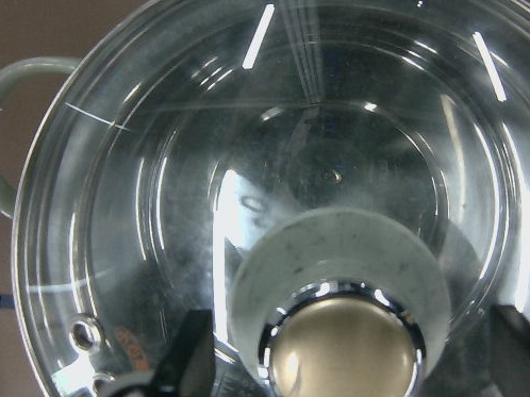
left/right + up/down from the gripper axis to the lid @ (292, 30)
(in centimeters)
2.0 to the left, 10.1 up
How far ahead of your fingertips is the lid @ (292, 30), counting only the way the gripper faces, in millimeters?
52
